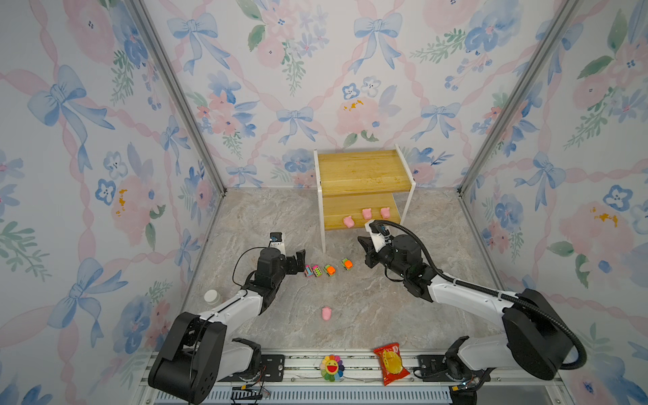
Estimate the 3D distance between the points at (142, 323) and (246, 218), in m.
0.520
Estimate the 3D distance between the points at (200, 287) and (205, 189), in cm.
44.7
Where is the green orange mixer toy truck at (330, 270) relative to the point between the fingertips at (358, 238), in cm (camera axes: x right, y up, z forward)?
-9.3, -12.7, 9.6
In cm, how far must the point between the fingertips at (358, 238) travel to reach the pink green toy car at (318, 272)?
21.1
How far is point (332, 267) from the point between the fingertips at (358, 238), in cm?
17.7
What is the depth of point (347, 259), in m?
0.975
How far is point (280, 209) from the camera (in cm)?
115.1
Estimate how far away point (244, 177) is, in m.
1.211
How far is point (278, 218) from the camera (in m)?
1.119
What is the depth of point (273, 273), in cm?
70.4
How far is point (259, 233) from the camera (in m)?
1.070
